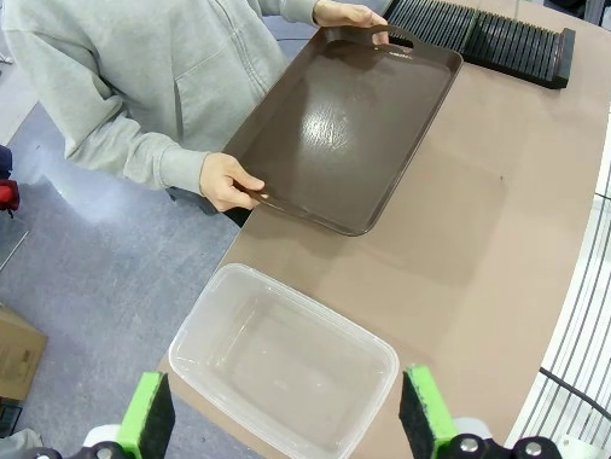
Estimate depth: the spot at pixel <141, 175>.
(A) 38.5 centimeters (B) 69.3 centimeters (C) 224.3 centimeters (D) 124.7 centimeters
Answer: B
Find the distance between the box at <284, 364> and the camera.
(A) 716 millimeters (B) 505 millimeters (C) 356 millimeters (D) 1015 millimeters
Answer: A
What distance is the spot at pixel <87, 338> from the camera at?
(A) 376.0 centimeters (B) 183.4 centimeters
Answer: B
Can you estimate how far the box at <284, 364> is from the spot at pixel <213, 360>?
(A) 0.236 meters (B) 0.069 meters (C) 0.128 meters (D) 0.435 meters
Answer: C
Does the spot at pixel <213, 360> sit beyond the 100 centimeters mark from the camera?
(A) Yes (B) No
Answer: B
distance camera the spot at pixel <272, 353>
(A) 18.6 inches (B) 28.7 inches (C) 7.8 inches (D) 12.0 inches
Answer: B
